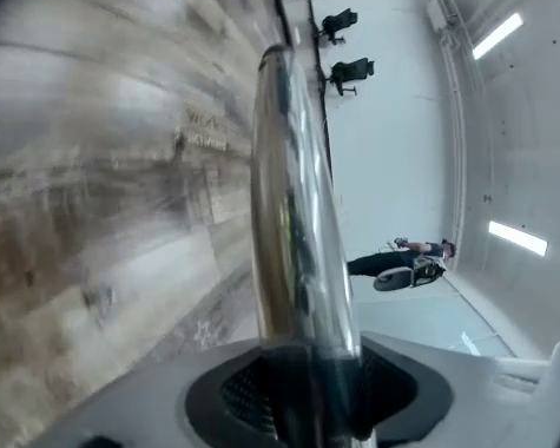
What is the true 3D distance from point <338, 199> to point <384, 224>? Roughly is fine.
~1.1 m
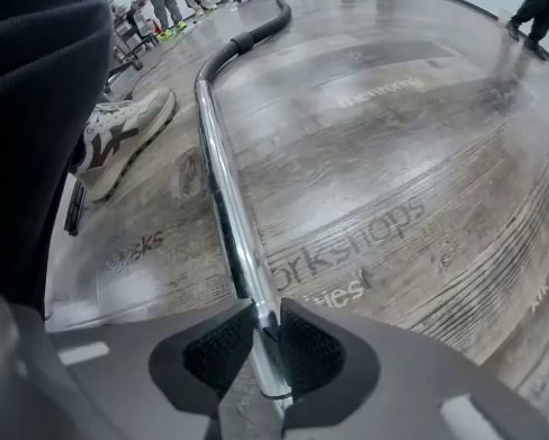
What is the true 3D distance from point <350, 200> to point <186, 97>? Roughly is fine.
~0.4 m
